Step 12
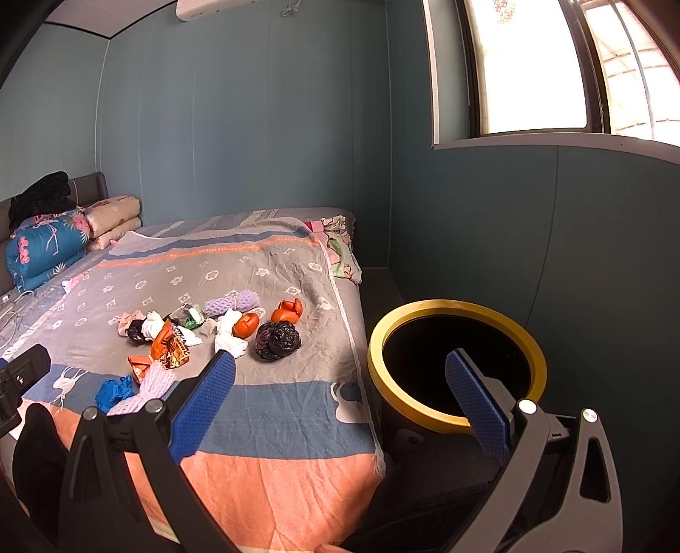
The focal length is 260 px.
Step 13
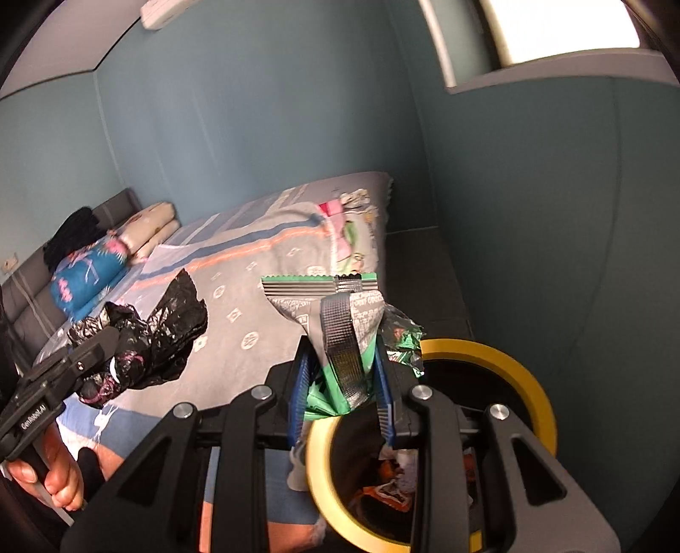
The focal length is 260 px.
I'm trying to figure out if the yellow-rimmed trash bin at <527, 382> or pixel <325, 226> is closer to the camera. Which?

The yellow-rimmed trash bin at <527, 382>.

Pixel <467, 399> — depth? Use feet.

1.0 ft.

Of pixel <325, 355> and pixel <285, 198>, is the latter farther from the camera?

Yes.

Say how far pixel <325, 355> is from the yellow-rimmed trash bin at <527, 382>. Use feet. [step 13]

0.9 ft.

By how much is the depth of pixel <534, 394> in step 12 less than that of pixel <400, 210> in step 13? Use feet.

4.8 ft.

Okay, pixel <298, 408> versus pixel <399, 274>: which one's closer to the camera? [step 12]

Pixel <298, 408>.

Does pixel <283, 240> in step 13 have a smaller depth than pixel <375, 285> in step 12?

Yes.

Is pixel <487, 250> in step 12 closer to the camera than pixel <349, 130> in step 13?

Yes.

